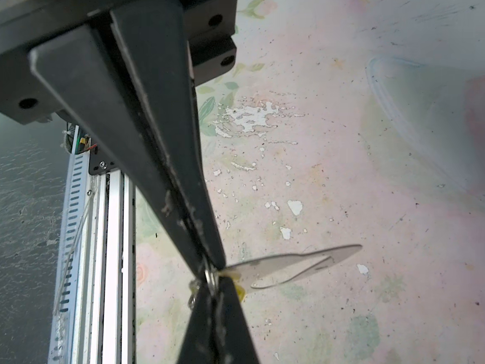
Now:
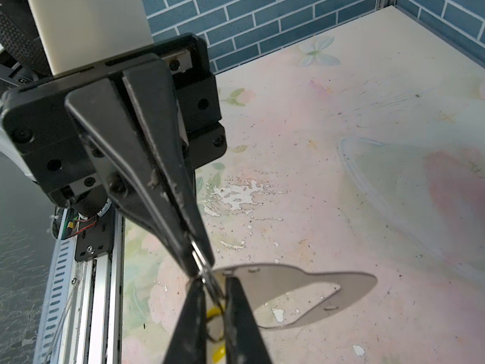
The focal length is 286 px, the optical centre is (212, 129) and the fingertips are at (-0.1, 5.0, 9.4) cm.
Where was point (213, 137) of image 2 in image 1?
[223, 57]
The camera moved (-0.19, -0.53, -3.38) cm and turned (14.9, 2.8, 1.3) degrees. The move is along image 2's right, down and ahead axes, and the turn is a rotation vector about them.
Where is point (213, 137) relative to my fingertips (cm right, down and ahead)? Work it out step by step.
Same point in image 1: (223, 57)
Lens distortion: small, but non-square pixels can throw off triangulation
Estimated depth ≈ 16.1 cm
Right of the camera = (x - centre x) × depth / focal length = (213 - 212) × 16.1 / 286 = 0.1 cm
Down from the camera = (y - centre y) × depth / focal length = (137 - 129) × 16.1 / 286 = 0.5 cm
From the fingertips = (right, down, depth) - fingertips = (0.1, 0.5, 16.1) - (-0.1, 5.0, 9.4) = (0.2, -4.5, 6.7) cm
Would closing now pinch that exact spot? no
